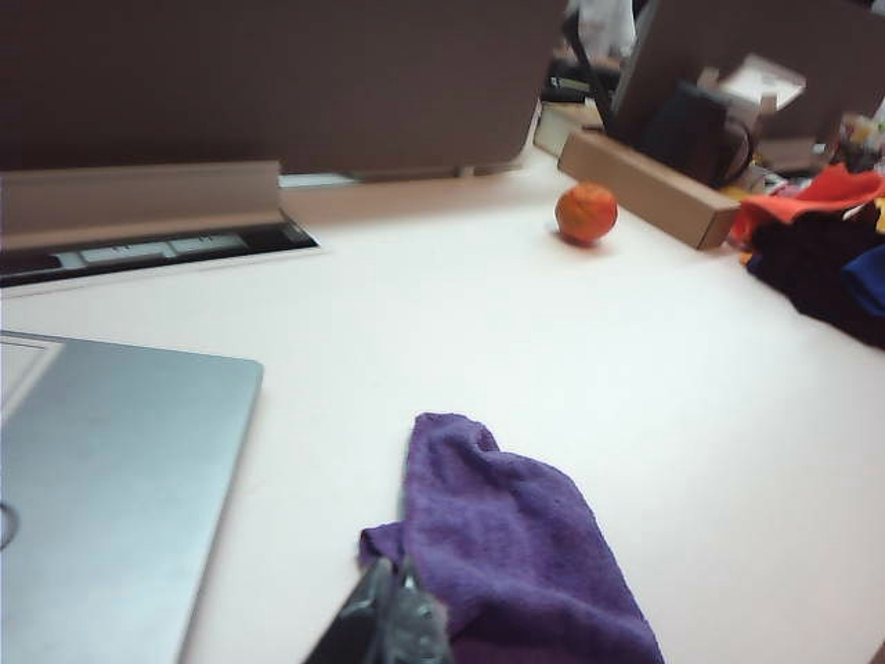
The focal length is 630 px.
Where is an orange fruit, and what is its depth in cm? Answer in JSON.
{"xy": [588, 206], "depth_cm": 82.6}
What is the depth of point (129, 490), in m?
0.350
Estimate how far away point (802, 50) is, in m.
1.207
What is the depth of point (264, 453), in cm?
42.4
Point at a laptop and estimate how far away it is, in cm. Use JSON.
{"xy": [125, 436], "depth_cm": 38.1}
